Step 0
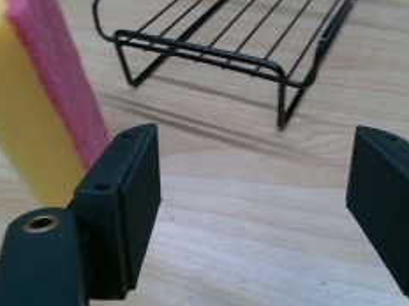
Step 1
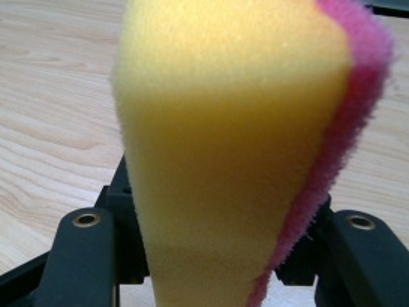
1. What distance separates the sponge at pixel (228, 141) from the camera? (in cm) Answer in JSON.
{"result_cm": 4.1}
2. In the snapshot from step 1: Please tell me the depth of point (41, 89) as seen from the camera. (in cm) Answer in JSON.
{"result_cm": 31.5}
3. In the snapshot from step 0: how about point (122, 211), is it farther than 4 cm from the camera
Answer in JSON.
{"result": true}
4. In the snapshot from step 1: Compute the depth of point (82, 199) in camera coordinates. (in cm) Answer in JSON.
{"result_cm": 21.6}
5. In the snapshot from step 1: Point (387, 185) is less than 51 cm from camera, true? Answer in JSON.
{"result": true}
